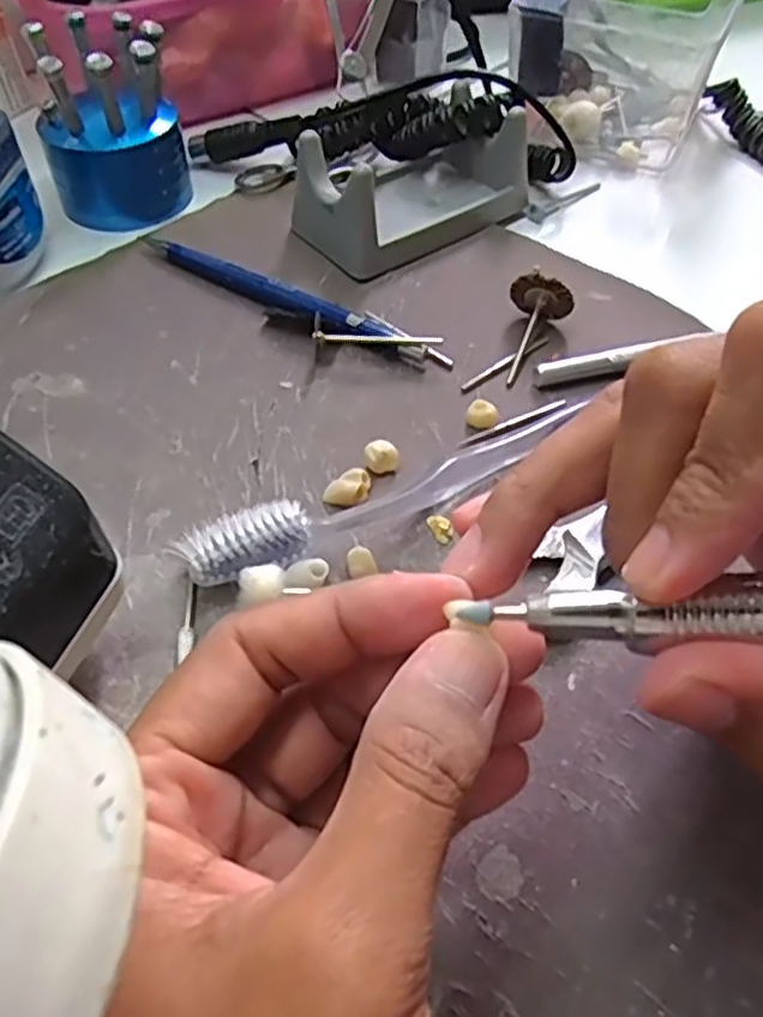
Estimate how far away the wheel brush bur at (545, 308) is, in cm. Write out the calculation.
Opposite edges: (573, 298), (505, 383)
Physical size across the view ≈ 4.0 cm
Size in pixels = √((573 - 505)² + (383 - 298)²) = 109 px
Focal length ≈ 760 px
Depth = focal length · physical size / size in pixels = 760 · 4.0 / 109 = 27.9 cm
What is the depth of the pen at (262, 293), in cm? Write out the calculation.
Opposite edges: (148, 240), (384, 337)
Physical size across the view ≈ 9.9 cm
Size in pixels = √((384 - 148)² + (337 - 240)²) = 255 px
Depth = focal length · physical size / size in pixels = 760 · 9.9 / 255 = 29.5 cm
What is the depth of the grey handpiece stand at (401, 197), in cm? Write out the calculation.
Opposite edges: (292, 211), (528, 187)
Physical size across the view ≈ 10.2 cm
Size in pixels = √((528 - 292)² + (211 - 187)²) = 237 px
Depth = focal length · physical size / size in pixels = 760 · 10.2 / 237 = 32.7 cm
